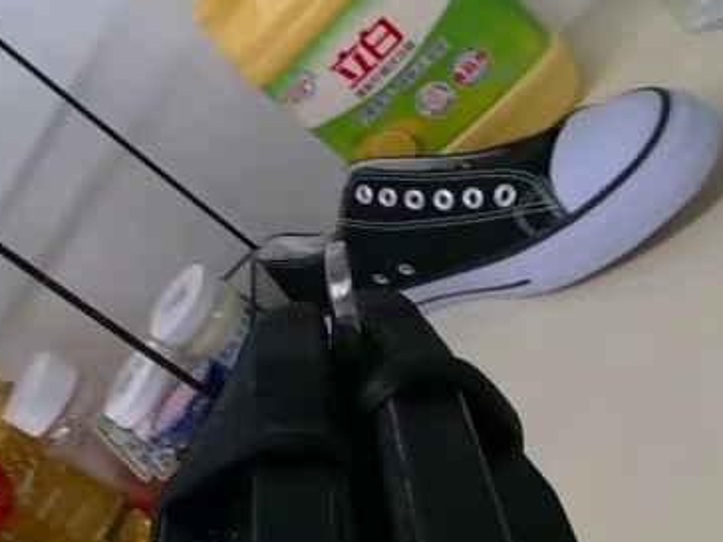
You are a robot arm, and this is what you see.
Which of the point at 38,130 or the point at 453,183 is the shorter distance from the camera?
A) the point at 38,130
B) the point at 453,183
B
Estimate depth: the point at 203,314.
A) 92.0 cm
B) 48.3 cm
B
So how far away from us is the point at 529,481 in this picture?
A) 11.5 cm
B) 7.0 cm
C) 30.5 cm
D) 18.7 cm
B
